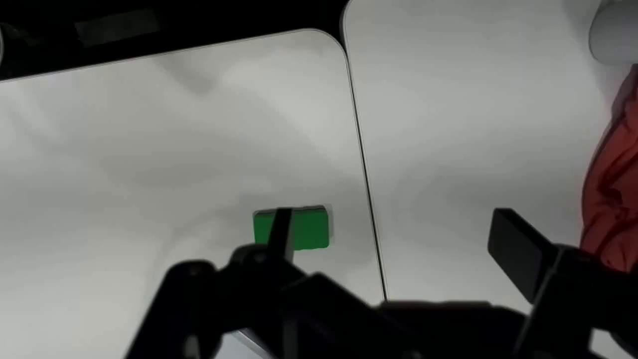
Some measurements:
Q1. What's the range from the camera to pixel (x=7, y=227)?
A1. 463 millimeters

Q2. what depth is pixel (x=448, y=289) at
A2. 601 millimeters

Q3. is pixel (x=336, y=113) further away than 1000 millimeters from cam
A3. nope

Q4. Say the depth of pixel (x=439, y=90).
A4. 516 millimeters

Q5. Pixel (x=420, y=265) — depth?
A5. 581 millimeters

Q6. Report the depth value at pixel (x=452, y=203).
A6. 563 millimeters

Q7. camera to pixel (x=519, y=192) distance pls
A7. 578 millimeters

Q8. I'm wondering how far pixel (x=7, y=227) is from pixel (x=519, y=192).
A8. 719 millimeters

